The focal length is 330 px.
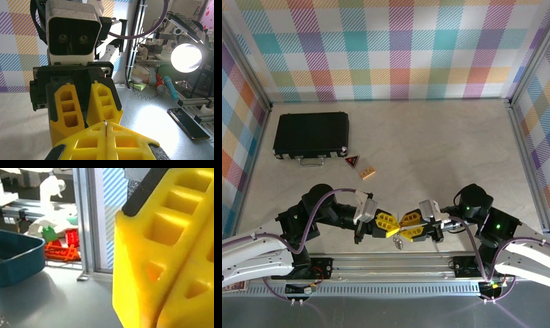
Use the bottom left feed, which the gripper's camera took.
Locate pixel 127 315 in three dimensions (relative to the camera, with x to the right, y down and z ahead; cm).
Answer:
(0.5, 1.8, 8.5)

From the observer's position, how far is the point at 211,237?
0.088 meters

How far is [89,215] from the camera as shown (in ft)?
2.519

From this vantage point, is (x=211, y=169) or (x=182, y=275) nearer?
(x=182, y=275)

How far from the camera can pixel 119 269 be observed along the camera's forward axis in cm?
9.3

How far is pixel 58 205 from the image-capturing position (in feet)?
4.130

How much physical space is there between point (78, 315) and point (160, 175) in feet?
1.823

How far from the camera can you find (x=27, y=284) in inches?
30.27

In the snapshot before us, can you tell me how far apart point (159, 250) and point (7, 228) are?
4.046ft

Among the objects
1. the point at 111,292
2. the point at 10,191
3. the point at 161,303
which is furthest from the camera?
the point at 10,191

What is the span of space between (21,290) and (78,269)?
14.8cm

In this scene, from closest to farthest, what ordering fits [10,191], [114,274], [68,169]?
[114,274]
[68,169]
[10,191]

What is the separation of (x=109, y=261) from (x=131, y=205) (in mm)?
713

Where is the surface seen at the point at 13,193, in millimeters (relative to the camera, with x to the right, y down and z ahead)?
(-352, -205, 1376)

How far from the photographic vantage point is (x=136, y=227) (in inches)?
3.71

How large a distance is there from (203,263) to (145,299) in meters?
0.019

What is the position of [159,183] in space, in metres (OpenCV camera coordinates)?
(0.017, -0.021, 0.108)

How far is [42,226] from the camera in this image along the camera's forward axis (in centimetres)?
98.5

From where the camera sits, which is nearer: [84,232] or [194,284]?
[194,284]

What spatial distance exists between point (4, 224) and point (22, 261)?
1.867ft

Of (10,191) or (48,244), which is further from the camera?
(10,191)

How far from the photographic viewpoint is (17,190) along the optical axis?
139.8 centimetres

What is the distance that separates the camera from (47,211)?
1.223 m
